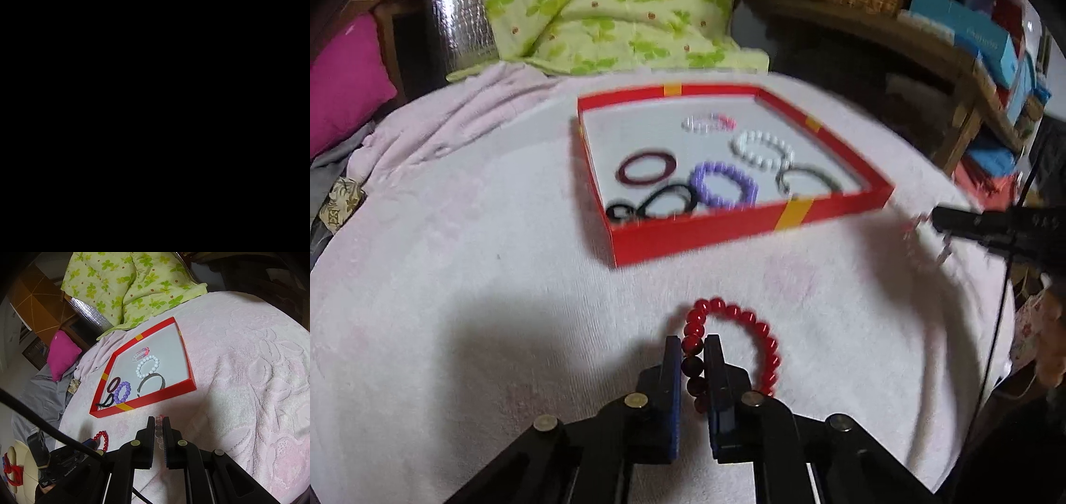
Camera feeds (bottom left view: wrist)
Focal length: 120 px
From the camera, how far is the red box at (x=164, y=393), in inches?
roughly 7.4 in
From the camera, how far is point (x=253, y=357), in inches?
roughly 5.8 in
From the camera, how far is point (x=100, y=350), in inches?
roughly 22.9 in
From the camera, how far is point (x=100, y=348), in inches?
roughly 22.8 in
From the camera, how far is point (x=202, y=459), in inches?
roughly 2.4 in
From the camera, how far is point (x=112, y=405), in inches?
roughly 10.9 in
